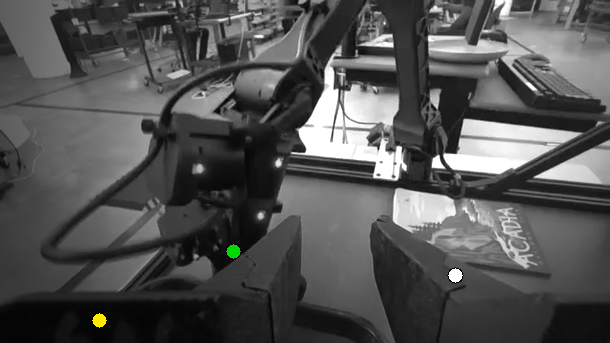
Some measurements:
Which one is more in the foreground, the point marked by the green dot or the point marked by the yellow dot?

point marked by the yellow dot

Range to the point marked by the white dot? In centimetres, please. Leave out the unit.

6.4

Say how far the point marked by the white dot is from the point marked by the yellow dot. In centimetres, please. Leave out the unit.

6.2

